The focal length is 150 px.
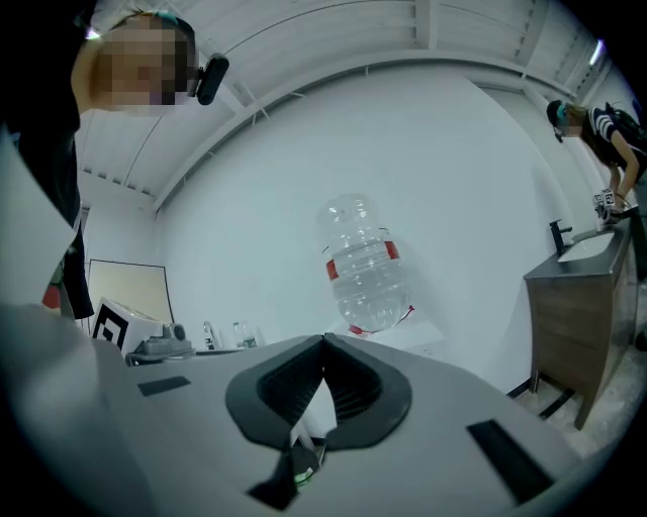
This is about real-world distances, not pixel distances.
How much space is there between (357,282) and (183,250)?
66.60 inches

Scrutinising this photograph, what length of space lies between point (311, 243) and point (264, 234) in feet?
1.07

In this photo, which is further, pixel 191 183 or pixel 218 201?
pixel 191 183

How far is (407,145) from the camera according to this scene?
0.69 metres

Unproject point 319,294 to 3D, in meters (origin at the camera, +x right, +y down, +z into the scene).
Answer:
(-0.022, 0.181, 0.735)

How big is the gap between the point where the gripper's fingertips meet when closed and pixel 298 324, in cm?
71.3

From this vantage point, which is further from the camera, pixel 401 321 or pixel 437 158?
pixel 437 158

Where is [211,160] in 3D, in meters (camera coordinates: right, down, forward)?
(-1.236, -1.071, 1.281)

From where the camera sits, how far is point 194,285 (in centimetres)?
107.7

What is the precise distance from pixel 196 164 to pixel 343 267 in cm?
205.6

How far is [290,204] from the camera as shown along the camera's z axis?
0.86 m

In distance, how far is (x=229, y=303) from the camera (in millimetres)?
913

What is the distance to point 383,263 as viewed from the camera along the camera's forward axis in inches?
16.06

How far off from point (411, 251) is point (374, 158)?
1.821 feet

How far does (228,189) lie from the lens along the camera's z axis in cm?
107.8

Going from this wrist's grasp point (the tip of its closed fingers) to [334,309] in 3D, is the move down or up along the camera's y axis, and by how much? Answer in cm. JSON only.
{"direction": "down", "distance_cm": 19.5}

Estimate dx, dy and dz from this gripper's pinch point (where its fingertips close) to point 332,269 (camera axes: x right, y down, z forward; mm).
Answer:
(30, -17, 357)

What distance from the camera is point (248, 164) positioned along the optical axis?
3.459 ft

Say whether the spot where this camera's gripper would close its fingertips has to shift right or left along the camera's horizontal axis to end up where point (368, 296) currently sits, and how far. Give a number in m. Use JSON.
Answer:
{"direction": "right", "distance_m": 0.128}

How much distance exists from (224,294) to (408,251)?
1.15 meters

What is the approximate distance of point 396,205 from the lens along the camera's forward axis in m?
0.68

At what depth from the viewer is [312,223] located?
80.1cm

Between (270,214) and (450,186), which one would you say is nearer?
(450,186)

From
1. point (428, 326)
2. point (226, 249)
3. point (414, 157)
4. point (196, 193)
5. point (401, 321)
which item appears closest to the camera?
point (428, 326)

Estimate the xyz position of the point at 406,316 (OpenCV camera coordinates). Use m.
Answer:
(0.275, 0.198, 0.455)

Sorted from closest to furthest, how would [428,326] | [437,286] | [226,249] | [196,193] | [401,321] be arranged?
1. [428,326]
2. [401,321]
3. [437,286]
4. [226,249]
5. [196,193]

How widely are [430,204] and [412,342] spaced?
62.9 centimetres
